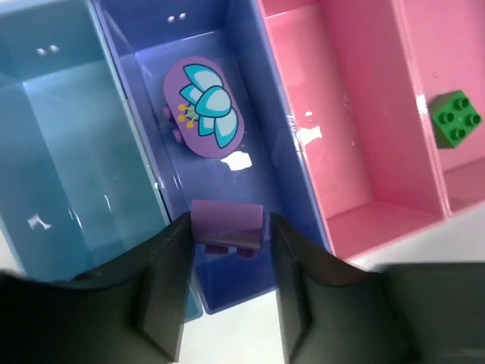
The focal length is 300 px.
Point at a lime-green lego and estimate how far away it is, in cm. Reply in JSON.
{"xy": [455, 117], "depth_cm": 22.4}
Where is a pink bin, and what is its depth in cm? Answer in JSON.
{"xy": [351, 77], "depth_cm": 21.6}
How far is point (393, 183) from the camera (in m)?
0.21
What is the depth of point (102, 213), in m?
0.21
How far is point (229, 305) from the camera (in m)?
0.16
